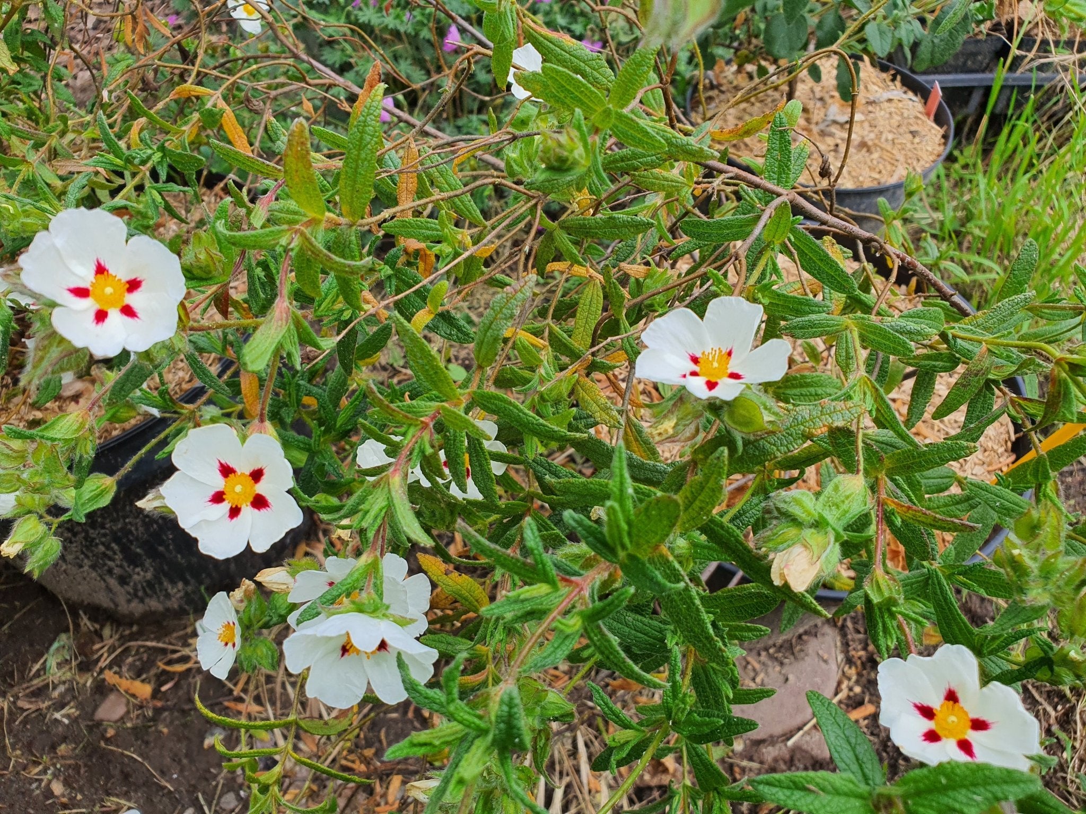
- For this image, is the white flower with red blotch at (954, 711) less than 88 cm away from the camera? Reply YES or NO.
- YES
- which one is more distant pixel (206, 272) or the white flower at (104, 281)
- pixel (206, 272)
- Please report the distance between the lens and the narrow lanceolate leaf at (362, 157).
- 46.1 cm
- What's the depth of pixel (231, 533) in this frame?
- 48.3 cm
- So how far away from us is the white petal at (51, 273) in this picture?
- 42.4 cm
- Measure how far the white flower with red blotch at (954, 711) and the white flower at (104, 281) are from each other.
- 36.5 cm
